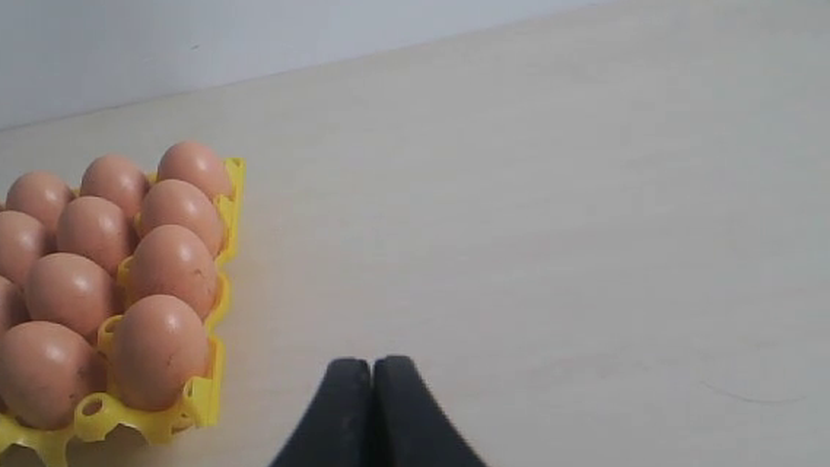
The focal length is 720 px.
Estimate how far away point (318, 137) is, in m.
0.569
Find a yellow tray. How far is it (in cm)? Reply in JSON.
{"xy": [102, 413], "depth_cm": 30.7}
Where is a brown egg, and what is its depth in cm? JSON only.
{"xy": [47, 367], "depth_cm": 31.5}
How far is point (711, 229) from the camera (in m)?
0.397
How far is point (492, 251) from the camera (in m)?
0.415
